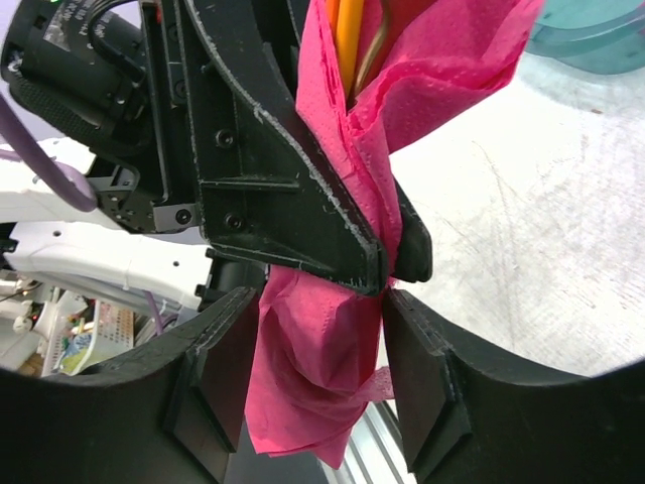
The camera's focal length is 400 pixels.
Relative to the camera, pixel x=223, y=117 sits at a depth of 5 in.
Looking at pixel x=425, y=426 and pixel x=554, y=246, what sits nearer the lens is pixel x=425, y=426.
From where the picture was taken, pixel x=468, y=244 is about 16 in away.
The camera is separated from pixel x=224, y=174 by 5 in.
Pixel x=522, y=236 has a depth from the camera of 15 in.
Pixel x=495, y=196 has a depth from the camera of 16 in.
